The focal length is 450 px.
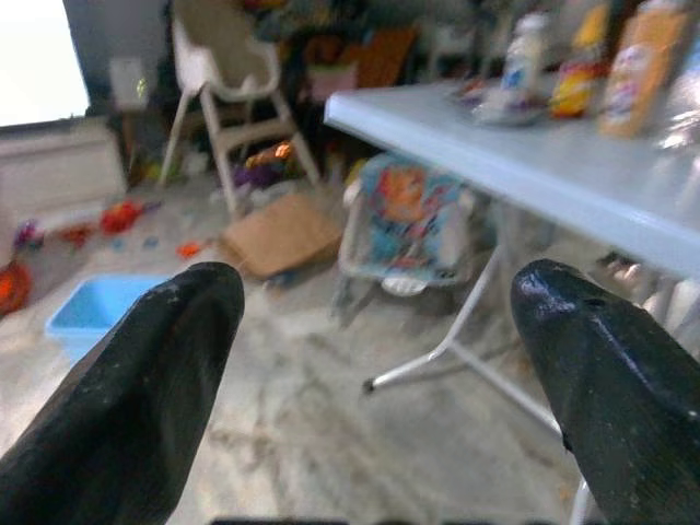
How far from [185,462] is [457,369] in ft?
3.721

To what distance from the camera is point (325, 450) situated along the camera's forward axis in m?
0.942

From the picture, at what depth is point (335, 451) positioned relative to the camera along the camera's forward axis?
0.940m

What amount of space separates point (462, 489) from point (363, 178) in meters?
0.947

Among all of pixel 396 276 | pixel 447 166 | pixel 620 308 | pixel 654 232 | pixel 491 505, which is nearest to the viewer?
pixel 620 308

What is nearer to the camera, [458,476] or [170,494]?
[170,494]

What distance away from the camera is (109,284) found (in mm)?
1157

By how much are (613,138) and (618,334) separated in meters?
0.613

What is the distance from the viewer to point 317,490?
2.864ft

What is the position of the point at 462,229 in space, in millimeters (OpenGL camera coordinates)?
(313, 99, -1282)

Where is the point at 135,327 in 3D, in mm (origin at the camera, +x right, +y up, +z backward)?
(-33, -10, -67)

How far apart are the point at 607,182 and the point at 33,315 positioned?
1430 millimetres

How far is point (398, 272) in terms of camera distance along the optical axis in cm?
116.8

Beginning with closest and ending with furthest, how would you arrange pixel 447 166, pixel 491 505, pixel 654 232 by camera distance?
pixel 654 232, pixel 447 166, pixel 491 505

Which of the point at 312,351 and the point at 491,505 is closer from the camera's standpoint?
the point at 491,505

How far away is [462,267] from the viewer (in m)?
1.194

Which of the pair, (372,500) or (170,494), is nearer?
(170,494)

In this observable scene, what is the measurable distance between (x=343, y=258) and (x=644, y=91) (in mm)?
799

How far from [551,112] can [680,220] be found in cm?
34.0

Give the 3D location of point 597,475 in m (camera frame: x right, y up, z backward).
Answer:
(0.040, -0.034, -0.072)

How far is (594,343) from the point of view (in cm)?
7.0

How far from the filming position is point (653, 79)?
53.9 cm

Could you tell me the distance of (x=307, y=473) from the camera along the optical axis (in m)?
0.901
